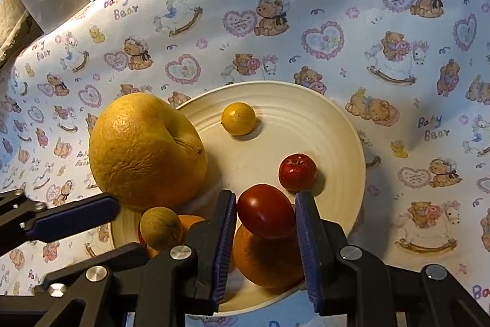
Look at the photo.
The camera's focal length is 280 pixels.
After rotating the photo 90 degrees counterclockwise, is the green-brown round fruit near (160, 227) lower or higher than the dark red tomato near (266, 211)?
(A) higher
(B) lower
B
Suppose the small red apple-like fruit near (297, 172) got nudged directly toward the green-brown round fruit near (160, 227). Would it move to the left or right in the image?
(A) right
(B) left
B
If a ripple spread out evenly in all directions from the camera, which object would it pass first, the dark red tomato near (266, 211) or the small red apple-like fruit near (297, 172)?
(A) the small red apple-like fruit
(B) the dark red tomato
B
Trimming the picture strip by strip from its top, does the orange near (266, 260) survive longer than the small yellow fruit near (238, 118)?
(A) no
(B) yes
B
